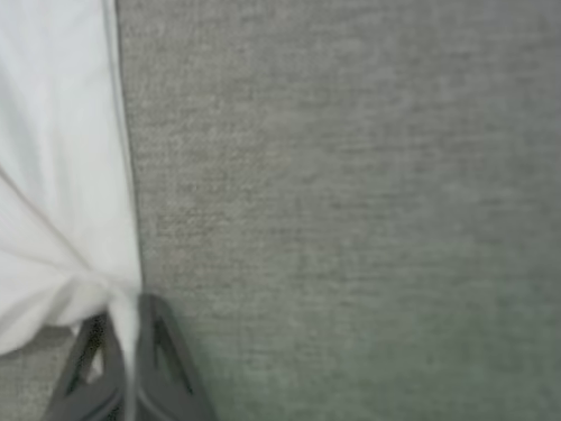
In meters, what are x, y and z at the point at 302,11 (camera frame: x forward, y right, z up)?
(0.120, 0.003, 0.039)

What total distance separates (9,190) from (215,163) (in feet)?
0.149

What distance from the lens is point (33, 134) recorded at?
0.118 metres

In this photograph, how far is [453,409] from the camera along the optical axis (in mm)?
107

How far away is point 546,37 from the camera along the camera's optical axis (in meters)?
0.119

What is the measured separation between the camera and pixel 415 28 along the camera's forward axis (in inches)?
4.67

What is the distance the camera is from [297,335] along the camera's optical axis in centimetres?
10.8

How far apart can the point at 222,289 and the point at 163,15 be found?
2.35 inches

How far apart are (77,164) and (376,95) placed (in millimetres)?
61

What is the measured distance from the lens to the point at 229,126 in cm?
11.6

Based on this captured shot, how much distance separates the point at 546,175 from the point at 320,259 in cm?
4.1

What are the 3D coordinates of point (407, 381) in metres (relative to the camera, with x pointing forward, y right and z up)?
(0.107, 0.023, -0.031)

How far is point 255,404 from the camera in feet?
0.345

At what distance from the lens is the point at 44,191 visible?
0.112 m

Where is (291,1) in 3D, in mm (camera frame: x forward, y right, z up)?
(120, 1, 42)

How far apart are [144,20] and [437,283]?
0.079m

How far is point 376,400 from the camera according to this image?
10.6 cm
